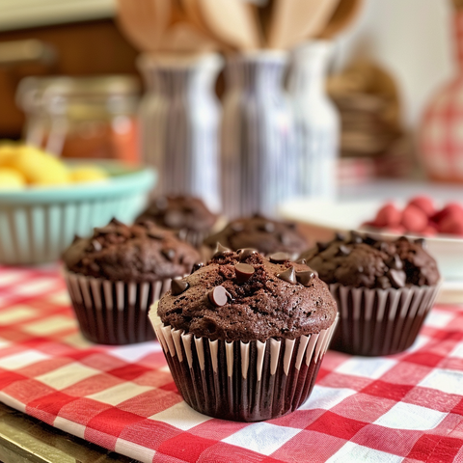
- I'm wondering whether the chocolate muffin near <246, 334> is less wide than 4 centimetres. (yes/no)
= no
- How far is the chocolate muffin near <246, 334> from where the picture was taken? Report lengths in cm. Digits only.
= 39.7
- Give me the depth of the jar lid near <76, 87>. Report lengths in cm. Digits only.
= 77.1
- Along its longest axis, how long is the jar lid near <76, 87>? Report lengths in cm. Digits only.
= 10.1
